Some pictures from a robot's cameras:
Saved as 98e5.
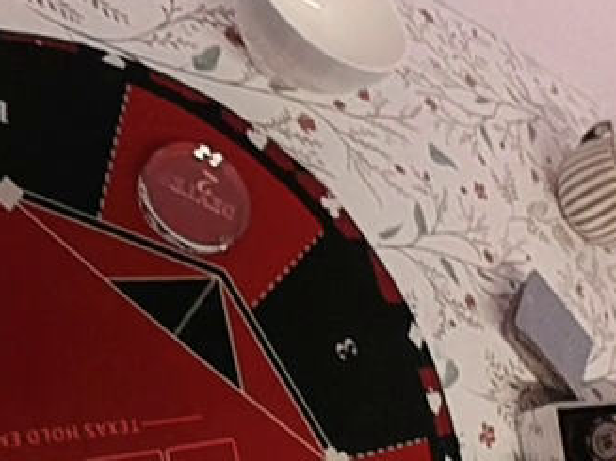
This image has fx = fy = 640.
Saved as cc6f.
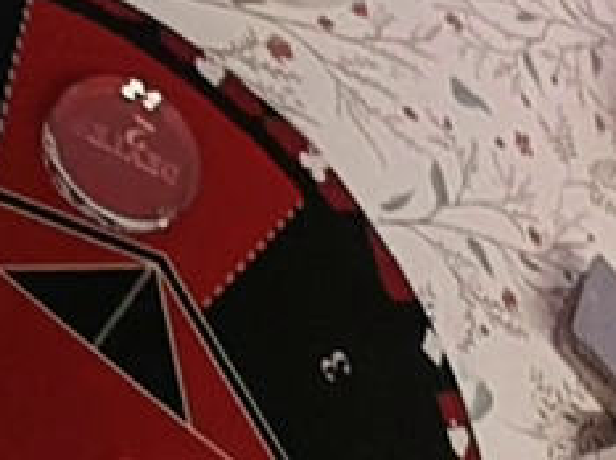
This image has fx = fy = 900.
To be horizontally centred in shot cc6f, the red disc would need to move right.
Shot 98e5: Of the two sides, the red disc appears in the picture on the left.
